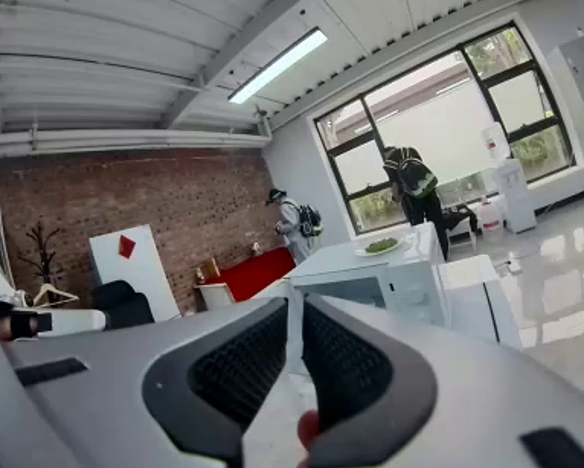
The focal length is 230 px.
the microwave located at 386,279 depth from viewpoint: 0.56 m
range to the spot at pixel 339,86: 2.95 m
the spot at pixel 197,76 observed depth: 1.99 m
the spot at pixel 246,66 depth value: 2.11 m
